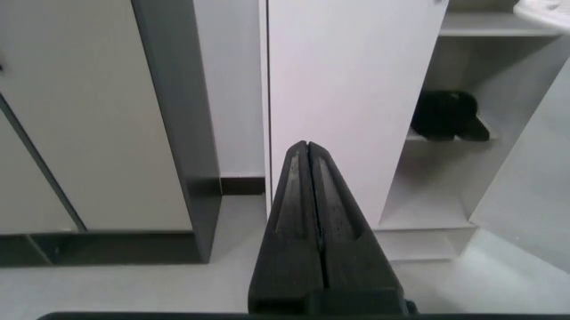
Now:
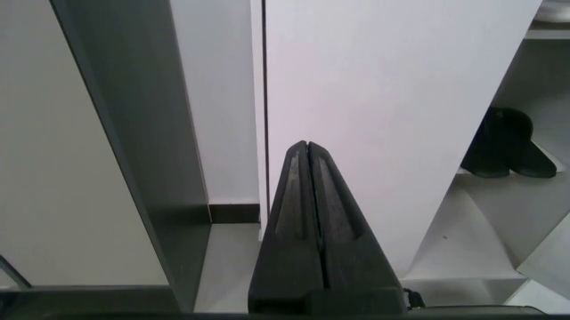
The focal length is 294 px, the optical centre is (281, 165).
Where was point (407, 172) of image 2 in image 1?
[371, 133]
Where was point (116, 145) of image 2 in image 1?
[164, 111]
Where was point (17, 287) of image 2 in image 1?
[76, 230]
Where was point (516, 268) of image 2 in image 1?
[468, 219]
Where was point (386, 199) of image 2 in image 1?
[358, 154]
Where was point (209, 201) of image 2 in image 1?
[220, 174]
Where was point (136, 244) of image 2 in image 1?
[171, 193]
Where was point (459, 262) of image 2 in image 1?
[424, 216]
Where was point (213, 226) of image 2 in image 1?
[223, 197]
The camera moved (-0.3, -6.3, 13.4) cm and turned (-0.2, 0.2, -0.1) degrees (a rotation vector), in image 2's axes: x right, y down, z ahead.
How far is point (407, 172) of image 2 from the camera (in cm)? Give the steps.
Same point in image 1: (371, 133)
Lens distortion: small
Corrected for the turn = (371, 133) rotated by (0.2, -0.2, 0.1) degrees = (370, 132)
Parallax in y = 132 - 172 = -40 px
Pixels from centre = 132 - 165 = -33 px
Depth = (focal length × move down - pixels from centre × move ahead) / parallax = (294 × (-6.3) - (-33) × 13.4) / (-40) = (-1852.2 - (-442.2)) / (-40) = -1410 / (-40) = 35.2 cm
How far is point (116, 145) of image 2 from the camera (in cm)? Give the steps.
Same point in image 1: (164, 111)
Lens distortion: small
Corrected for the turn = (164, 111) rotated by (0.2, -0.2, 0.1) degrees = (163, 110)
Parallax in x = 163 - 116 = 47 px
Pixels from centre = 163 - 281 = -118 px
Depth = (focal length × move right - pixels from centre × move ahead) / parallax = (294 × (-0.3) - (-118) × 13.4) / 47 = (-88.2 - (-1581.2)) / 47 = 1493 / 47 = 31.8 cm
